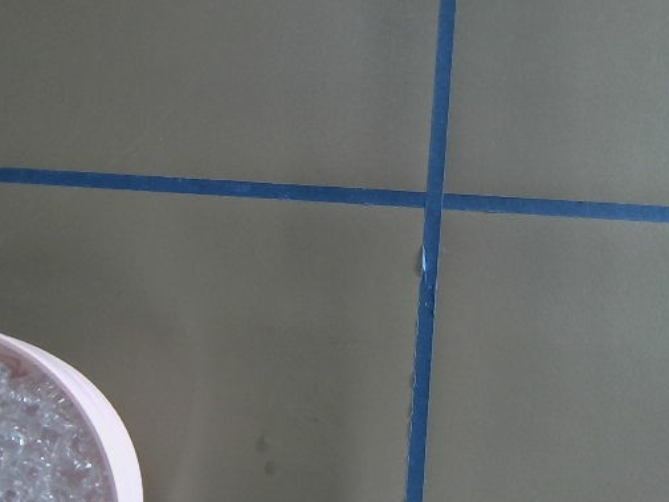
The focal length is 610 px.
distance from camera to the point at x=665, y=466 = 34.8 cm.
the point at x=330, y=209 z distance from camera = 38.7 cm.
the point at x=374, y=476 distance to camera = 36.4 cm.
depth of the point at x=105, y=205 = 40.3 cm.
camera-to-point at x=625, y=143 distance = 37.3 cm.
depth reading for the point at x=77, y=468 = 33.9 cm.
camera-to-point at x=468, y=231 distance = 37.7 cm.
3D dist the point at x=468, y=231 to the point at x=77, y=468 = 26.2 cm.
